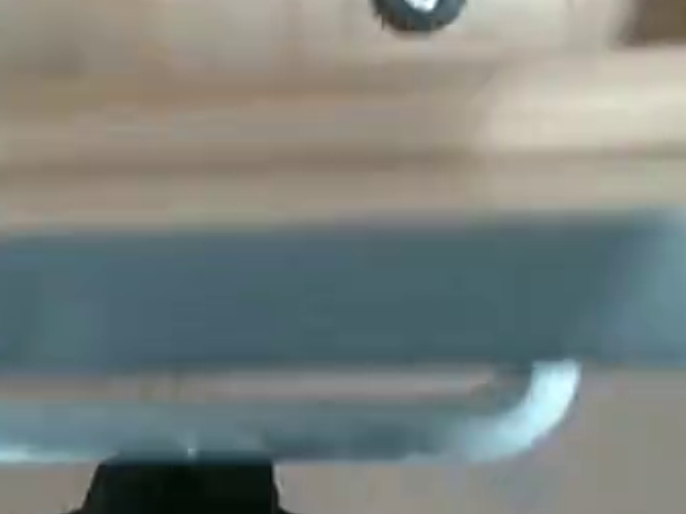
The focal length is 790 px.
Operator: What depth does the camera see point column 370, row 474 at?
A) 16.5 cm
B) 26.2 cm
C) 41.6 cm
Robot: C
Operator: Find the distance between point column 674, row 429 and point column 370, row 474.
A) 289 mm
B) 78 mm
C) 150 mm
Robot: C
